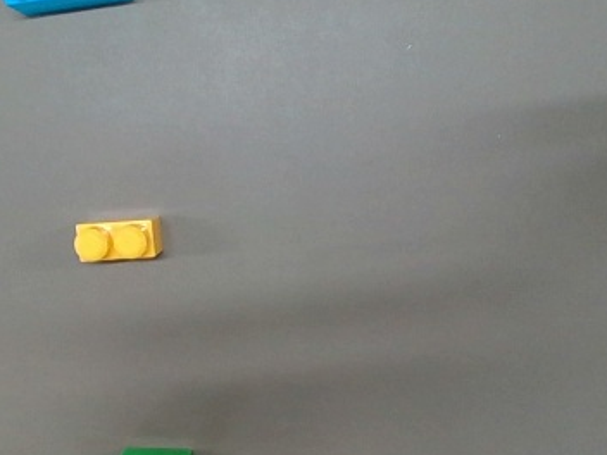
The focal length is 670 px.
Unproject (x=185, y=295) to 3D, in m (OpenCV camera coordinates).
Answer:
(-0.104, 0.060, 0.576)

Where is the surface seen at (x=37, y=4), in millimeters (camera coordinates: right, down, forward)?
(-209, -174, 520)

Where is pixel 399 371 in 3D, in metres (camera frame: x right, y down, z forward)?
(0.084, 0.128, 0.593)

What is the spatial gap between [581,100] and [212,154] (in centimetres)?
30.8

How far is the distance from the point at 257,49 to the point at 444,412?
1.164 ft

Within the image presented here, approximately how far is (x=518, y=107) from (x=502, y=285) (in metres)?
0.149

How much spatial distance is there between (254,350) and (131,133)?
21.5cm

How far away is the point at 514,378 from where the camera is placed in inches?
23.57

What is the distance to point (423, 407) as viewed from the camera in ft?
1.960

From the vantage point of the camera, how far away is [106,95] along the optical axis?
1.822 ft

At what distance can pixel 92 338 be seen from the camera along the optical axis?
1.891 ft

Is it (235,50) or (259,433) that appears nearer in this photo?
(235,50)

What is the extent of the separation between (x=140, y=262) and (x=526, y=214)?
33.3cm

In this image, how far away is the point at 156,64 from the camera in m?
0.555

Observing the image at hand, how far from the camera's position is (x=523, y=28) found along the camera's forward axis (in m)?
0.567

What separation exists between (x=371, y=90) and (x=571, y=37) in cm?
16.6

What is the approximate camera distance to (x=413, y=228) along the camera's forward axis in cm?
58.0

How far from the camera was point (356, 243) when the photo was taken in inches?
22.79

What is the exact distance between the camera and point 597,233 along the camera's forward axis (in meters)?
0.588
